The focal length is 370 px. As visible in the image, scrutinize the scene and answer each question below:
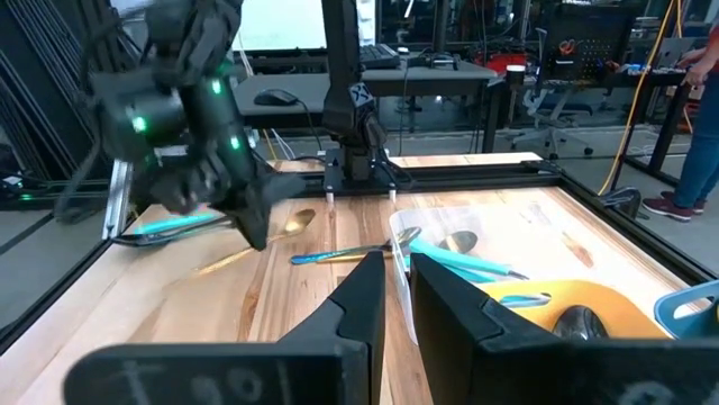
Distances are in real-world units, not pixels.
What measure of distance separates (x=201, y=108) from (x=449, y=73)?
31.11 inches

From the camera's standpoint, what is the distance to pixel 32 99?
210.9 centimetres

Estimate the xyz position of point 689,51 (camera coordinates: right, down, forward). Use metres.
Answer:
(2.226, -1.040, 2.493)

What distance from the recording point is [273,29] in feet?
9.155

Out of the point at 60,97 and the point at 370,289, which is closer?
the point at 370,289

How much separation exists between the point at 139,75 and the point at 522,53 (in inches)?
104.01

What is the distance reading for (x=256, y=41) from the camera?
9.262 feet

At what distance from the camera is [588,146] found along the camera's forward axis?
3353 mm

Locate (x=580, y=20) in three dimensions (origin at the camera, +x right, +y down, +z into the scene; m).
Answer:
(1.137, -0.963, 1.919)

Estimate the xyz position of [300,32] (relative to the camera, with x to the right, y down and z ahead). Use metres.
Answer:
(-0.512, -1.318, 2.817)

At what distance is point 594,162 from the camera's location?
310.0 centimetres

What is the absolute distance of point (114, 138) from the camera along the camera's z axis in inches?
12.27

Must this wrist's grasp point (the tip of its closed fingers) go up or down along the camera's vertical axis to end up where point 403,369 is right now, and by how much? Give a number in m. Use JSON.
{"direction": "down", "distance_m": 0.131}

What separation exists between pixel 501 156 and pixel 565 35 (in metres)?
1.594

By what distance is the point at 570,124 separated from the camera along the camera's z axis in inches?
132.58

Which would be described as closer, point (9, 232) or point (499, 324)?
point (499, 324)

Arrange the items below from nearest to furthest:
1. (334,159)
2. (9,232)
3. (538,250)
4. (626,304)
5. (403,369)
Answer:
(626,304) < (403,369) < (538,250) < (334,159) < (9,232)

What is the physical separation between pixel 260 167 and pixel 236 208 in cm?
5.2

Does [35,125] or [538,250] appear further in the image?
[35,125]

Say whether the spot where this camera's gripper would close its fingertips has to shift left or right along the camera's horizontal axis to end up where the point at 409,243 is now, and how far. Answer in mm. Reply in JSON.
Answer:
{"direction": "right", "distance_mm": 43}

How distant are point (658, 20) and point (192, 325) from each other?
285.9cm

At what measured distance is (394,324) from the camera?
372 millimetres

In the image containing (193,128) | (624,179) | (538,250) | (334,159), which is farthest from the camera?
(624,179)

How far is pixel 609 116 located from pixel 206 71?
402.2 cm

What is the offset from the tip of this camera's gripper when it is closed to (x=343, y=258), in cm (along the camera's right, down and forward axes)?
(-4.1, 5.4, 36.5)

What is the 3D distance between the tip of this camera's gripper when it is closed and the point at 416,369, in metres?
0.254

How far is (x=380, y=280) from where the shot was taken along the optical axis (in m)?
0.084
